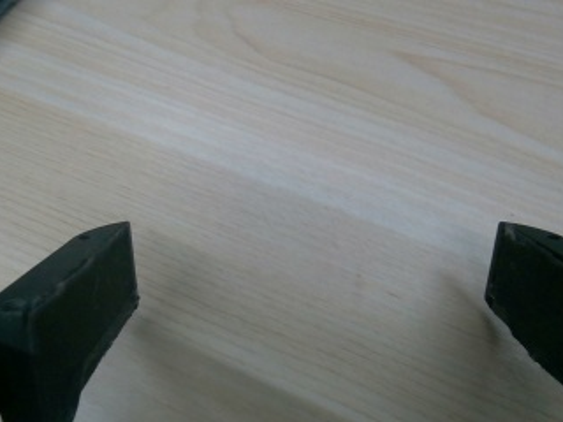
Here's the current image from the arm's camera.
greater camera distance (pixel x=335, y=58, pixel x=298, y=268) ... Pixel x=335, y=58.
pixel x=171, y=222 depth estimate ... 11.4 centimetres.
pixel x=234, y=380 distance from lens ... 9.6 centimetres.
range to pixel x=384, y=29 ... 14.8 centimetres.
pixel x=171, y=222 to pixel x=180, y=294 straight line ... 2.2 centimetres.
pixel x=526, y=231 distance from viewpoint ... 7.8 centimetres.
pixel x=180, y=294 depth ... 10.5 centimetres.
